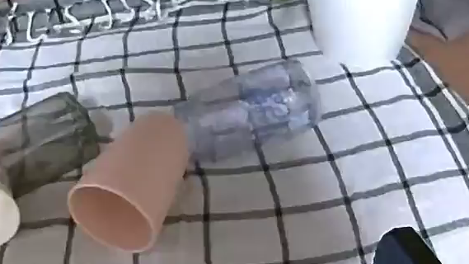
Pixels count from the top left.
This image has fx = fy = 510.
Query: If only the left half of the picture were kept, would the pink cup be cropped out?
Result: no
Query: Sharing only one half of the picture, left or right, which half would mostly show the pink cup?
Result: left
